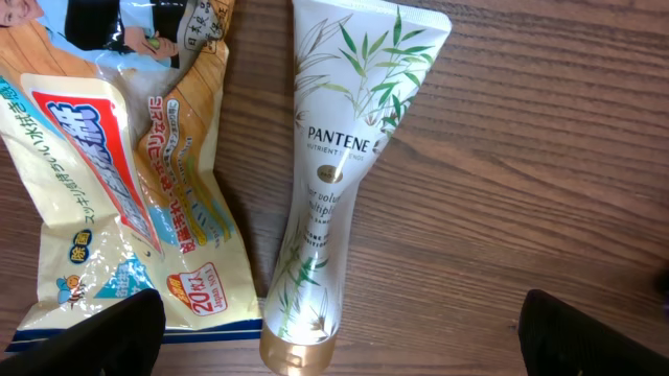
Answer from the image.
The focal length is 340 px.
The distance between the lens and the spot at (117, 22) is 13.1 cm.
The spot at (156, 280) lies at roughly 20.0 cm from the camera.
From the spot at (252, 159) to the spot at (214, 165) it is 2.3 cm.
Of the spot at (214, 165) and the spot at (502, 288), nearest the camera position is the spot at (214, 165).
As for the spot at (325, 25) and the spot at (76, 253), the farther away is the spot at (76, 253).
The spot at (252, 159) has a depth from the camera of 20.5 cm.
